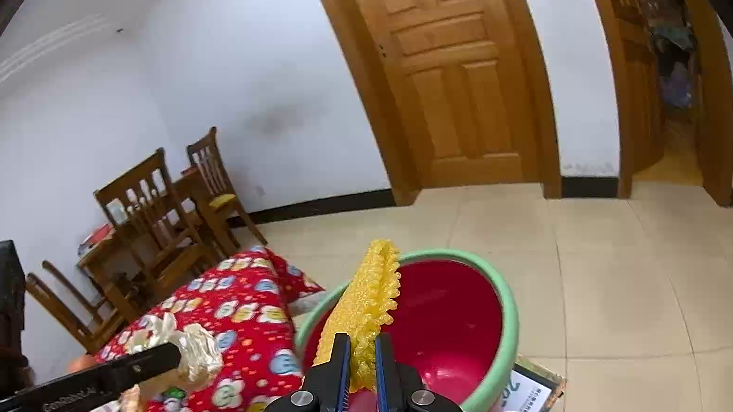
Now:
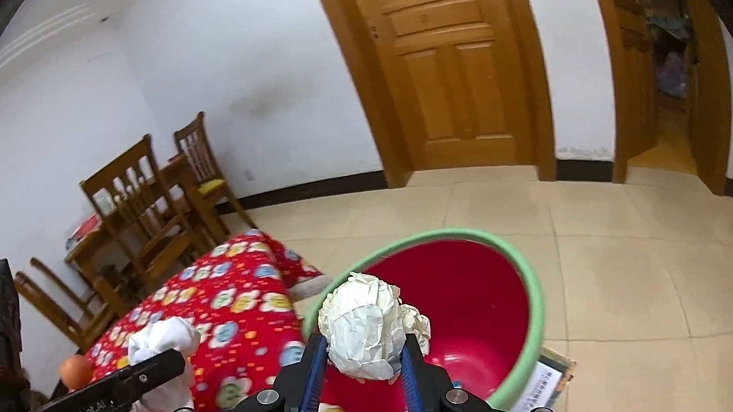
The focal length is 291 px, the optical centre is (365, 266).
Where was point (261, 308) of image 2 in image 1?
[258, 319]
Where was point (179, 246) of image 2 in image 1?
[190, 257]
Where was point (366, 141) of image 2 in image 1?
[374, 160]
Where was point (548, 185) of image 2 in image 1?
[553, 202]
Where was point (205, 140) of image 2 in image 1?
[217, 155]
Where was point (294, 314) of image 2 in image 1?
[288, 326]
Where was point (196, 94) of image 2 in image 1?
[209, 110]
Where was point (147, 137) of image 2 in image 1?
[160, 150]
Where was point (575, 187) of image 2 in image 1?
[580, 204]
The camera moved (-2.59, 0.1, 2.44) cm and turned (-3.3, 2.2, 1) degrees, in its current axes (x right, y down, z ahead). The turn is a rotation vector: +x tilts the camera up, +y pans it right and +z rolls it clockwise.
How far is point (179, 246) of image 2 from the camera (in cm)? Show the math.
In image 1: (190, 257)
Lens distortion: too large to triangulate
Depth by eye ~ 120.8 cm
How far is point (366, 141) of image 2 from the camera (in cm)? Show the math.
In image 1: (374, 160)
Lens distortion: too large to triangulate
Depth by eye ~ 157.0 cm
